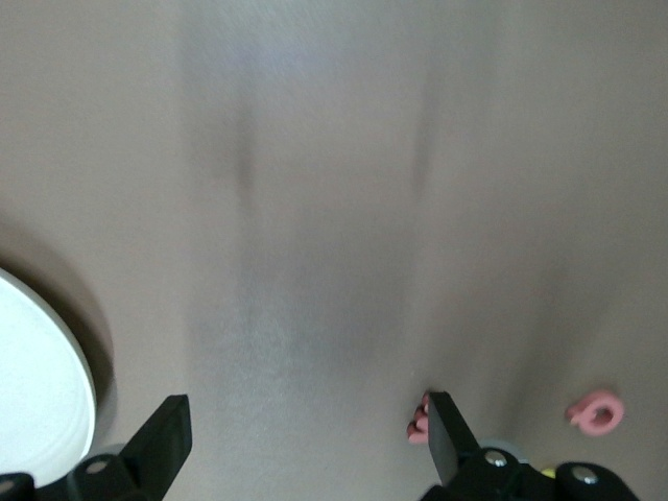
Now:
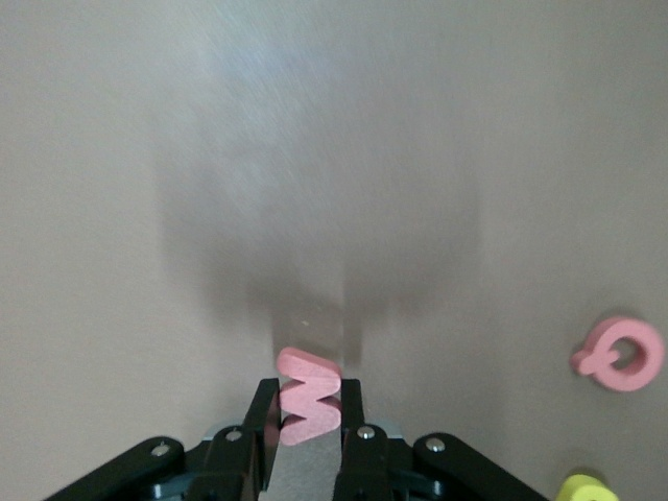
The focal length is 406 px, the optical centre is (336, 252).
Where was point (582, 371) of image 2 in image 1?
[572, 420]
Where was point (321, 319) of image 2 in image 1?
[423, 373]
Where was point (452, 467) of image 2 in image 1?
on the gripper
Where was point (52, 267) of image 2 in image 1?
[252, 321]
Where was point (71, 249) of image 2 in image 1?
[267, 312]
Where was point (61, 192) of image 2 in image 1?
[267, 274]
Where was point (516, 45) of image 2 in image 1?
[600, 222]
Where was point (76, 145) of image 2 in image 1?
[285, 245]
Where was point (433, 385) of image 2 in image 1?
[480, 416]
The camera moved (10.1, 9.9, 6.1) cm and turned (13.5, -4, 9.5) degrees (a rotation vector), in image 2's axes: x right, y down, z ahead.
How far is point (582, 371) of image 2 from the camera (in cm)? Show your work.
Match in image 1: (572, 420)
Lens distortion: small
Corrected for the turn = (572, 420) rotated by (-13.5, 4, -9.5) degrees = (685, 504)
Shift in y = 504 - 371 = 133 px
Pixels from centre = 504 - 252 = 252 px
Depth = (focal length * move down - pixels from centre * move ahead) / shift = (406 * 9.9 - 252 * 6.1) / 133 = (4019.4 - 1537.2) / 133 = 2482.2 / 133 = 18.7 cm
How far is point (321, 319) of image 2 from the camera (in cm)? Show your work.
Match in image 1: (423, 373)
Lens distortion: small
Corrected for the turn = (423, 373) rotated by (-13.5, 4, -9.5) degrees = (494, 469)
Shift in x = 494 - 321 = 173 px
Pixels from centre = 494 - 336 = 158 px
Depth = (focal length * move right - pixels from centre * move ahead) / shift = (406 * 10.1 - 158 * 6.1) / 173 = (4100.6 - 963.8) / 173 = 3136.8 / 173 = 18.1 cm
